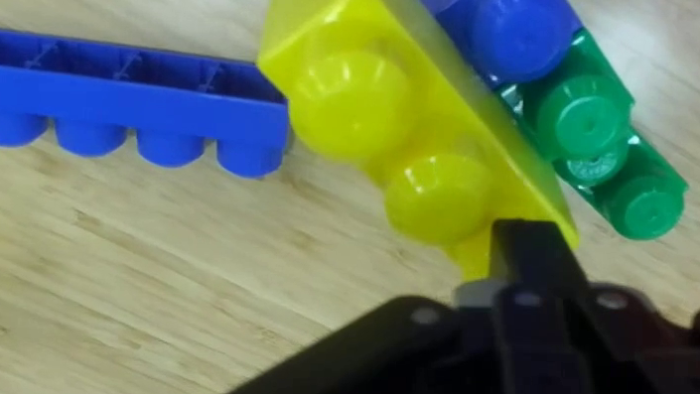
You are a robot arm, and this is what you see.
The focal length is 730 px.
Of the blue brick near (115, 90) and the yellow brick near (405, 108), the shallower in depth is the yellow brick.
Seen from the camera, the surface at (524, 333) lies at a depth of 115 mm.
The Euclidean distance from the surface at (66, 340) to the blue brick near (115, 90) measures 163 mm.
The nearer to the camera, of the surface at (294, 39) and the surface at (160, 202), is the surface at (294, 39).
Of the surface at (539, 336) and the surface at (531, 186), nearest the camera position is the surface at (539, 336).
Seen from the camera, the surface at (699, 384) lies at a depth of 94 mm.
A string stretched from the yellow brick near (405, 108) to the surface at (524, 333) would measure 67 mm.
